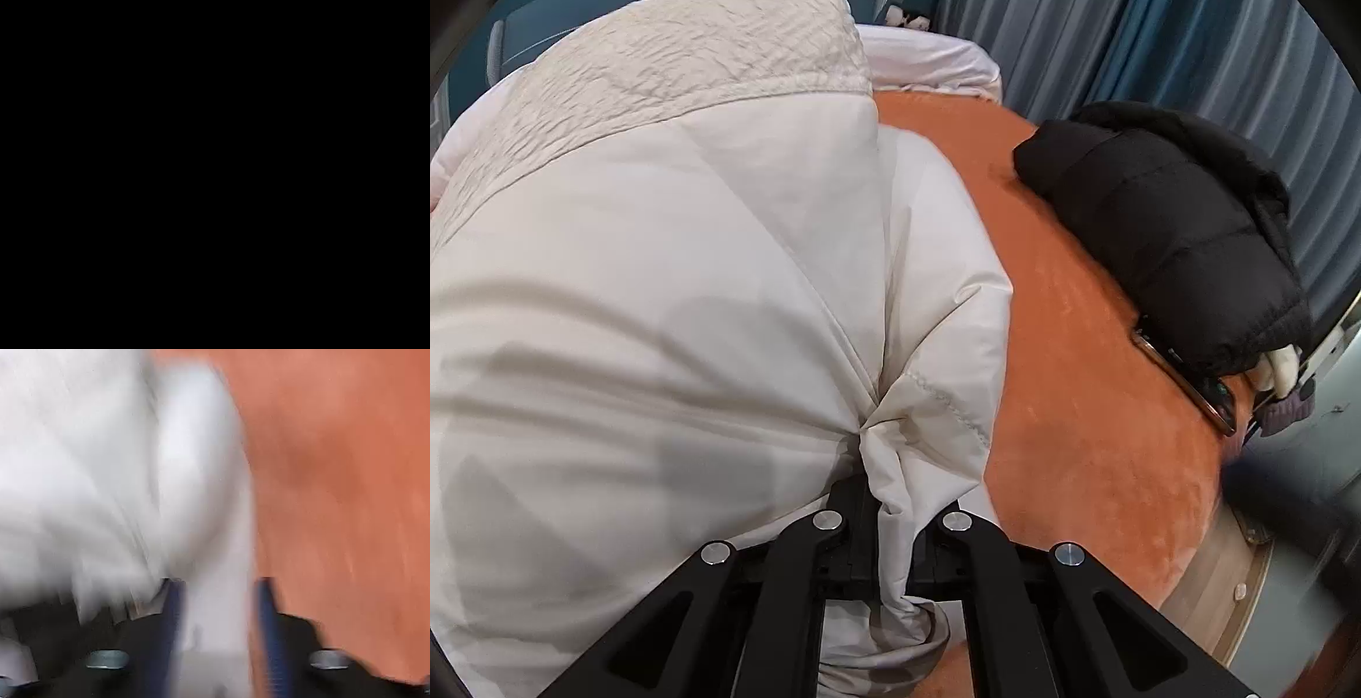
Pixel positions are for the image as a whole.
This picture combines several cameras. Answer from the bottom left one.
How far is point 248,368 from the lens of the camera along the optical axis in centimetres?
49.3

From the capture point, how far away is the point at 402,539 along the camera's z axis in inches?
9.47

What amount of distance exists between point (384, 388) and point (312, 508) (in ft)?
0.59

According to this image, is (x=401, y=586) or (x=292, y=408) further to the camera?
(x=292, y=408)

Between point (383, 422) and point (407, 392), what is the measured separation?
0.06 m

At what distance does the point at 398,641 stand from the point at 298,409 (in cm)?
27.1

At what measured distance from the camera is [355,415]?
0.34 m

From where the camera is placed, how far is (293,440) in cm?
35.4

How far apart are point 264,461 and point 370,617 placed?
0.18 metres

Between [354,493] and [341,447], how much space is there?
0.06m

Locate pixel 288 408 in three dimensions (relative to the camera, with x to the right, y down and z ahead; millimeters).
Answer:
(80, -125, 394)

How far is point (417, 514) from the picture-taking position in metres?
0.25

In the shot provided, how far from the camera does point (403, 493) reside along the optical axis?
0.26 metres

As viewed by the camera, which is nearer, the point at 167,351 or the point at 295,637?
the point at 295,637

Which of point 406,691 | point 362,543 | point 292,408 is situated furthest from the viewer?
point 292,408

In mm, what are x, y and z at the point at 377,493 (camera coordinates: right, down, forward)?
(126, -22, 274)

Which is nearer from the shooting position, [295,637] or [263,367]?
[295,637]

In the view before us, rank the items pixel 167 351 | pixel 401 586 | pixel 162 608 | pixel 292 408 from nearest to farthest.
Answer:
pixel 162 608 → pixel 401 586 → pixel 292 408 → pixel 167 351

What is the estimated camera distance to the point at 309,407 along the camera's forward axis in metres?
0.38

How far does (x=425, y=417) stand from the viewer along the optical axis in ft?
1.00

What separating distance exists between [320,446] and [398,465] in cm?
7.9

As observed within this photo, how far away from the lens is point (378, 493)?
274 mm

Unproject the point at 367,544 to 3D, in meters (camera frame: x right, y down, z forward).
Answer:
(0.107, 0.016, 0.251)
